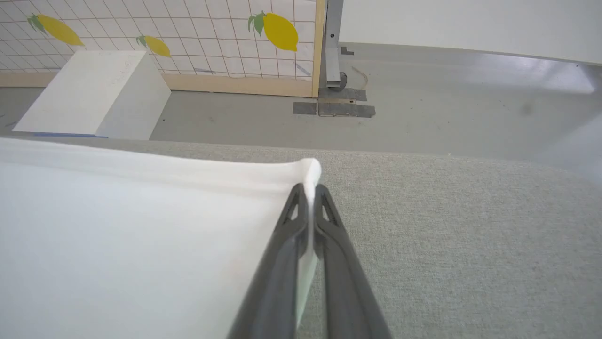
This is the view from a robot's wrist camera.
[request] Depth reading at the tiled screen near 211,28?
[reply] 54.5 cm
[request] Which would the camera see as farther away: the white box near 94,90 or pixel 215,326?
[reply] the white box near 94,90
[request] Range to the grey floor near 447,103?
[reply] 70.8 cm
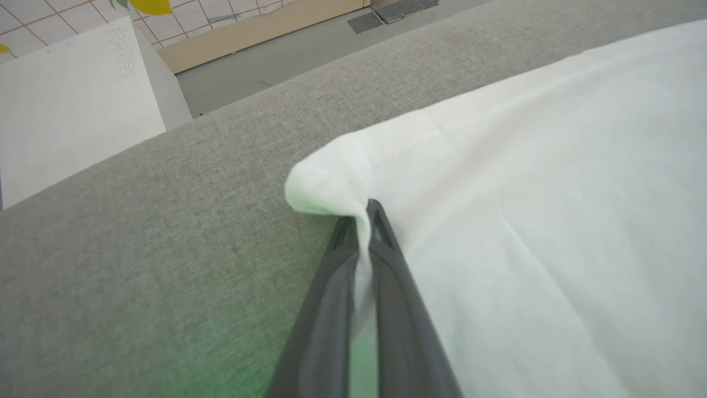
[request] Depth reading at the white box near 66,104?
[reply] 35.8 cm
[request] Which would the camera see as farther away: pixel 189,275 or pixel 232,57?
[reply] pixel 232,57
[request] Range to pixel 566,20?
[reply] 13.6 cm
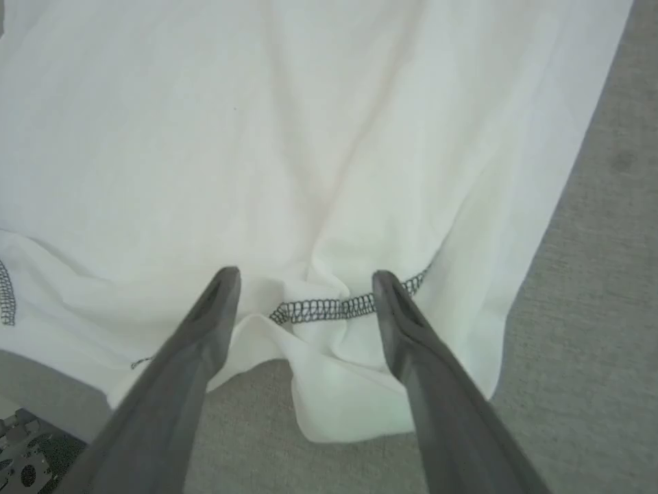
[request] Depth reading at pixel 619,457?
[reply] 12.6 cm
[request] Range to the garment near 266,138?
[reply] 15.9 cm
